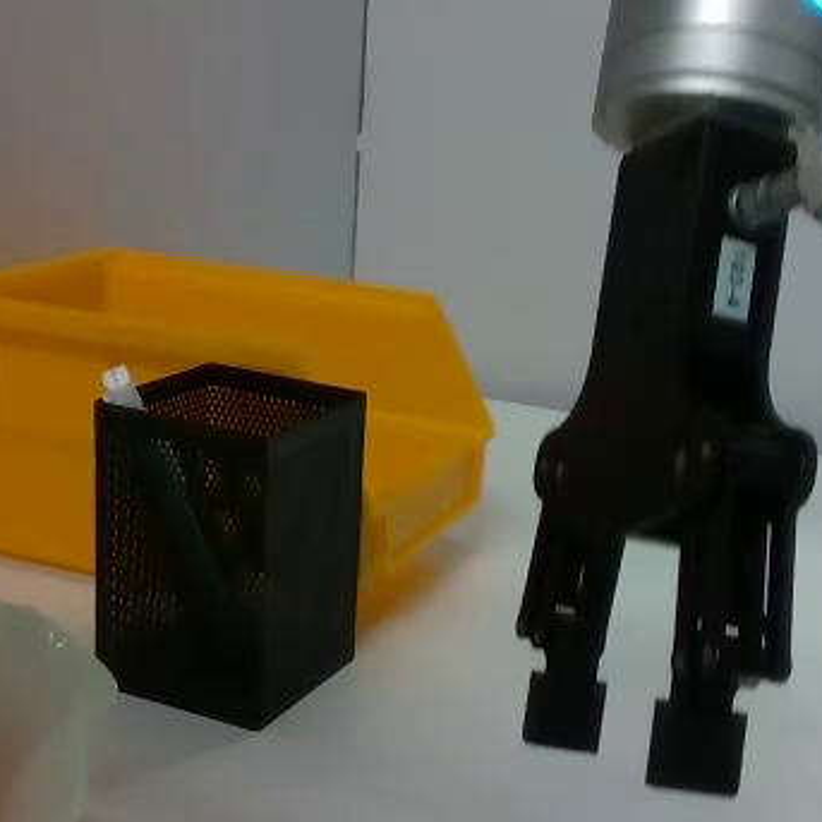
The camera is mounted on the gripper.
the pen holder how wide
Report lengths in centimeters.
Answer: 9.6
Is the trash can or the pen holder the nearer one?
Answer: pen holder
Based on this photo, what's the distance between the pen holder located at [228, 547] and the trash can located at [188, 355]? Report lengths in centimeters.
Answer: 11.1
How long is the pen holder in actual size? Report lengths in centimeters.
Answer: 13.5
